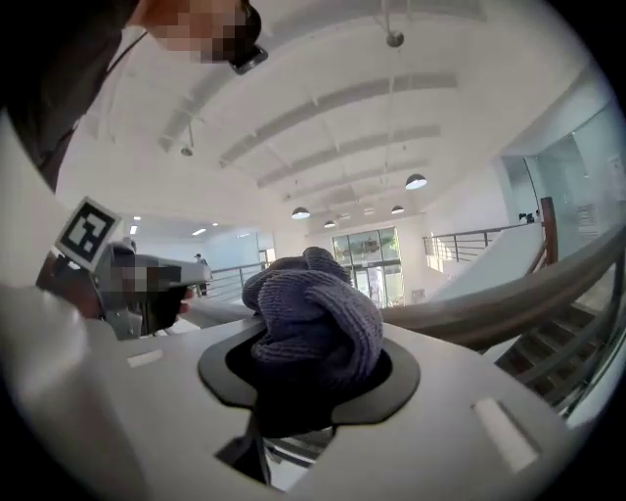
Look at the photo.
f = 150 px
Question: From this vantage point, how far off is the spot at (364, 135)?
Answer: 93.3 in

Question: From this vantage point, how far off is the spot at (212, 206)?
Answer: 100.6 in

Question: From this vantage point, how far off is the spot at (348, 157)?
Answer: 115.8 in

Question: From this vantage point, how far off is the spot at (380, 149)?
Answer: 105.0 in

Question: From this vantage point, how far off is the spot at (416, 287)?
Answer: 191.1 in

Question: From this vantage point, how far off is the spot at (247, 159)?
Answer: 104.8 in

